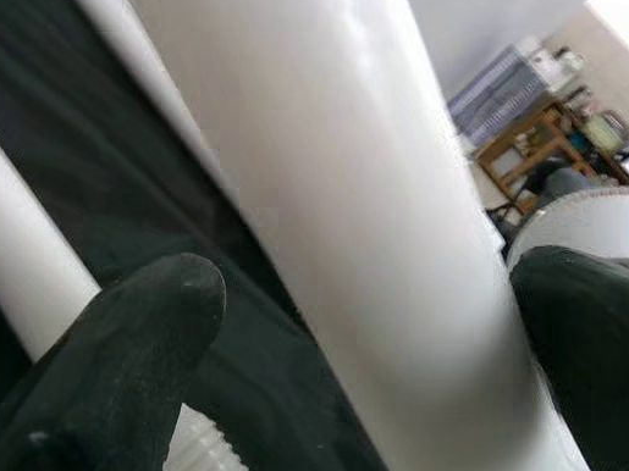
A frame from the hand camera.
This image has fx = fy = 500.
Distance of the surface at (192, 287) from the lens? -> 3 inches, roughly.
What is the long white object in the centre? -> Tube
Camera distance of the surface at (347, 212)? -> Estimated at 3 inches.
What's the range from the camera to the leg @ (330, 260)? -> Estimated at 3 inches.
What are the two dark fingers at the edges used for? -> Gripping
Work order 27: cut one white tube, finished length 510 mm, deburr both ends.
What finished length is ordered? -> The finished length is 510 mm.
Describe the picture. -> Two dark gripper fingers are on either side of a smooth white tube, with more white cylinders nearby and a blurry room with wooden furniture in the background.
